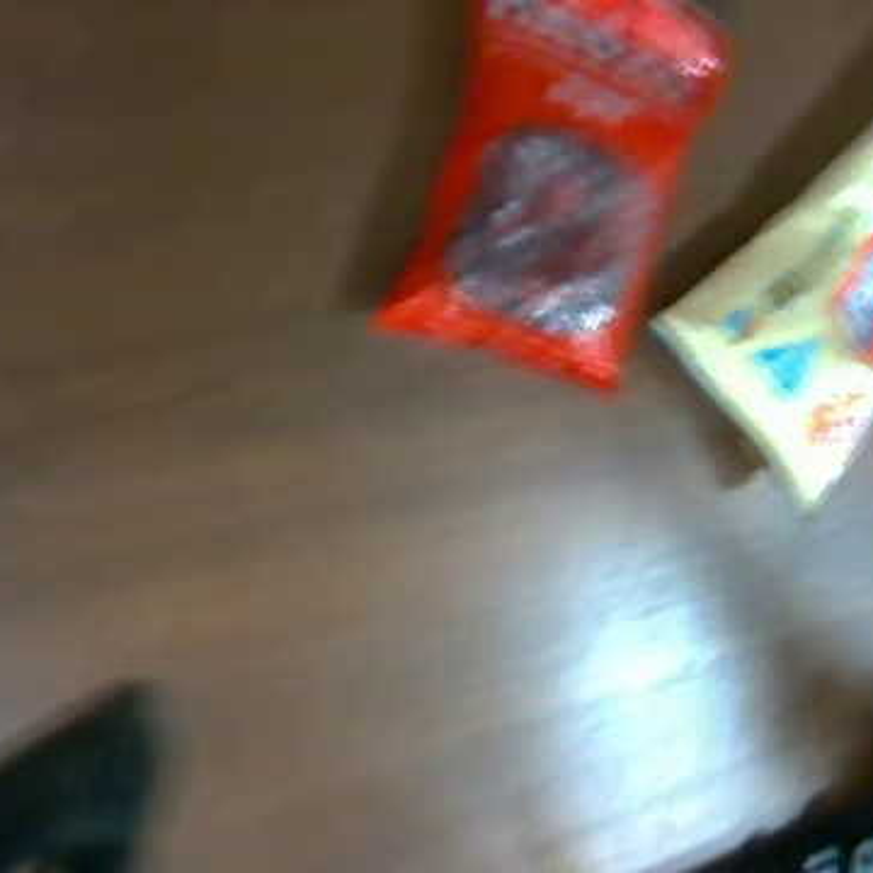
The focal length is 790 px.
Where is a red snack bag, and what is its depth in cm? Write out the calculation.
Pixel: (600, 71)
Opposite edges: (454, 139), (664, 205)
Apparent size = √((664 − 454)² + (205 − 139)²) = 220 px
Actual size ≈ 8.8 cm
Distance = focal length × actual size / apparent size = 790 × 8.8 / 220 = 31.6 cm
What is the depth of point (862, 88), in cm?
39.8
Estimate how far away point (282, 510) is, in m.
0.328
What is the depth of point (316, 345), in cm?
32.0
